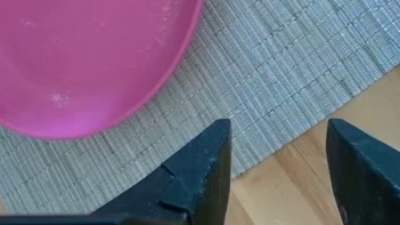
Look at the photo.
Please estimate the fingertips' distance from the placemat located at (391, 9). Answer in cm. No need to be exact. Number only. 11
